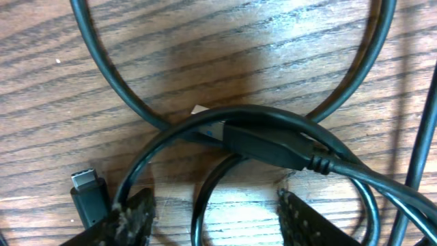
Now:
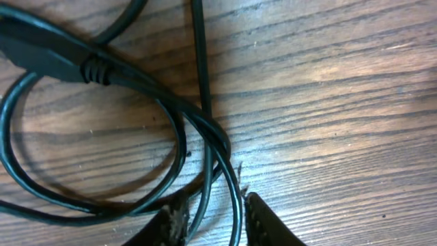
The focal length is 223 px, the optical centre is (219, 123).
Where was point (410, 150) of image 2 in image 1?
out of view
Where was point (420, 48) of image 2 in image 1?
out of view
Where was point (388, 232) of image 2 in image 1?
out of view
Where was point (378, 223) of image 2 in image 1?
out of view
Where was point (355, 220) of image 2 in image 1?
out of view
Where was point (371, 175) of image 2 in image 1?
out of view
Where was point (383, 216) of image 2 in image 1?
out of view
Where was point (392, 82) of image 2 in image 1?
out of view
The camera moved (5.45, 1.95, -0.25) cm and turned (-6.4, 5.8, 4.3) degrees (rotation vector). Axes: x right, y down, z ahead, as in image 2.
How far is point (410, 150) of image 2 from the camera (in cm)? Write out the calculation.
In image 1: out of view, so can't triangulate
Estimated depth ~ 12.6 cm
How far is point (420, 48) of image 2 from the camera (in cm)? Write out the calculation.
In image 1: out of view, so can't triangulate
Estimated depth ~ 10.4 cm
